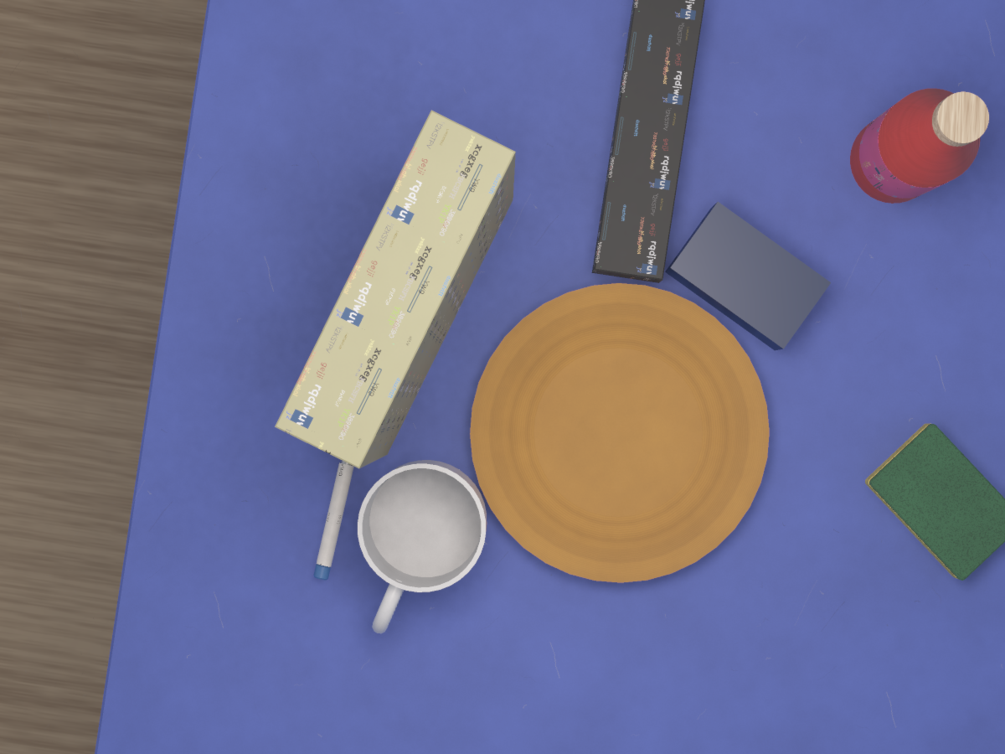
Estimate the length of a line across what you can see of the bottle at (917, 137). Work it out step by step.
True size: about 5.8 cm
Edges: (897, 103), (944, 183)
Size in the image = sqrt((944 - 897)^2 + (183 - 103)^2) = 93 px
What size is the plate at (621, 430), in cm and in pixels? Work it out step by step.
True size: about 20.1 cm
Edges: (514, 538), (725, 327)
Size in the image = sqrt((725 - 514)^2 + (538 - 327)^2) = 298 px
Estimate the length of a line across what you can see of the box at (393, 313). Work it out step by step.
True size: about 19.4 cm
Edges: (325, 451), (482, 135)
Size in the image = sqrt((482 - 325)^2 + (451 - 135)^2) = 353 px
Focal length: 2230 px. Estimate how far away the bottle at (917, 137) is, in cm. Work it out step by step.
Distance from the camera = focal length * true size / size in the image = 2230 * 5.8 / 93 = 139.1 cm
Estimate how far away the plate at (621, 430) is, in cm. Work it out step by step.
Distance from the camera = focal length * true size / size in the image = 2230 * 20.1 / 298 = 150.4 cm
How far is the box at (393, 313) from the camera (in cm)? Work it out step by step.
Distance from the camera = focal length * true size / size in the image = 2230 * 19.4 / 353 = 122.6 cm
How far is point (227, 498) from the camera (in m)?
1.526
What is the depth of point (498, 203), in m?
1.336
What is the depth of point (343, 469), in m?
1.516
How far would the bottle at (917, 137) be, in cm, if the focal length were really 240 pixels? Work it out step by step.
Distance from the camera = focal length * true size / size in the image = 240 * 5.8 / 93 = 15.0 cm
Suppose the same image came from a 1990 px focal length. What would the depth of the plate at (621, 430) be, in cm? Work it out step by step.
Distance from the camera = focal length * true size / size in the image = 1990 * 20.1 / 298 = 134.2 cm
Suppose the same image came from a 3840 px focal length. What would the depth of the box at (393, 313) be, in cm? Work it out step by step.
Distance from the camera = focal length * true size / size in the image = 3840 * 19.4 / 353 = 211.0 cm
